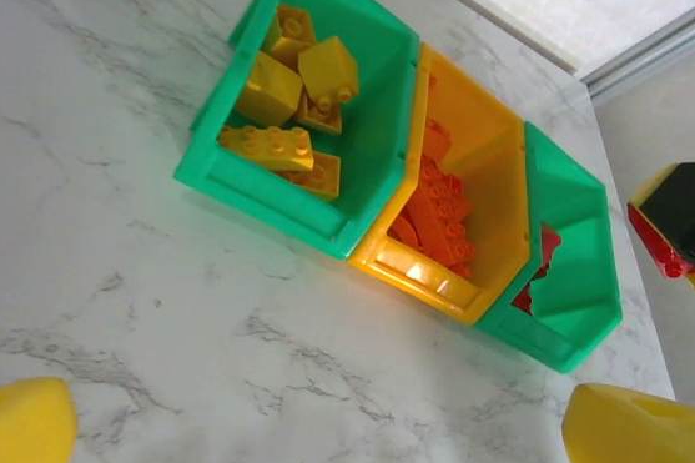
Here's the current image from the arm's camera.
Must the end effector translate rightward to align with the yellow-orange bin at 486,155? Yes.
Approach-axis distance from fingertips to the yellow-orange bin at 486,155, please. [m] 0.350 m.
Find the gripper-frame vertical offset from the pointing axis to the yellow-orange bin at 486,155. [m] Down 0.063 m.
